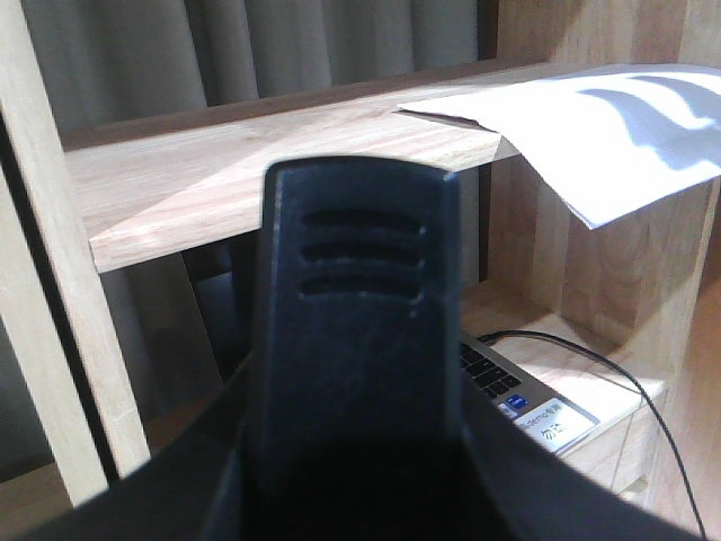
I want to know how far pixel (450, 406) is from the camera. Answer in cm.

About 8.0 cm from the camera.

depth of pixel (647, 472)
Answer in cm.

Estimated at 70.0 cm.

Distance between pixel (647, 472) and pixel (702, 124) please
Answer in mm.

Approximately 472 mm.

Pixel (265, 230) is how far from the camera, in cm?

Its depth is about 8.4 cm.

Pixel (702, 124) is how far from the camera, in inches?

It's about 17.1 in away.

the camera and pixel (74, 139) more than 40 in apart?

nope

